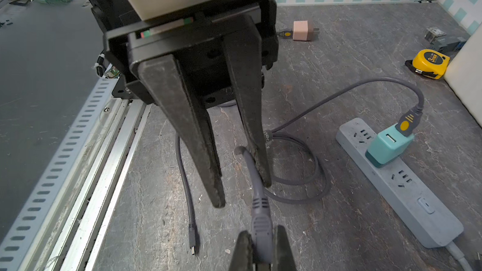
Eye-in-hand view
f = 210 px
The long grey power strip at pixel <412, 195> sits 25.3cm from the gripper's fingertips.
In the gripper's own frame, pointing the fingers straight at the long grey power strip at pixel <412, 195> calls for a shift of 19.3cm right and 9.3cm down.
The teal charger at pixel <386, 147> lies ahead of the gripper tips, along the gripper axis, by 15.1cm.
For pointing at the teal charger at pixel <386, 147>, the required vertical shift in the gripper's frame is down.
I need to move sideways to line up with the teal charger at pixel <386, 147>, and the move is 15.4cm right.
